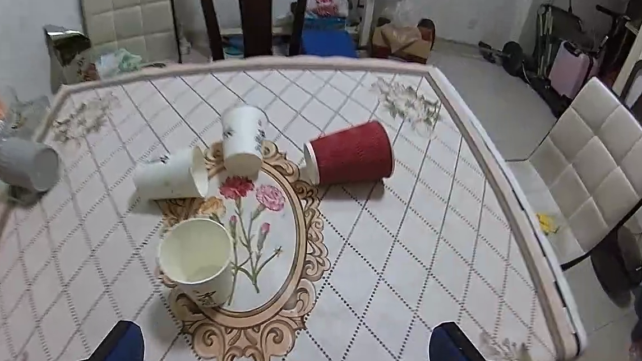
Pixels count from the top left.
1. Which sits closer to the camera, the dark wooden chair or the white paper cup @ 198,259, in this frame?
The white paper cup.
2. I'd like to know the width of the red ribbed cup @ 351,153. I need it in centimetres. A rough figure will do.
11 cm.
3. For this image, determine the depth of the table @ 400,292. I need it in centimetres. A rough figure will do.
41 cm.
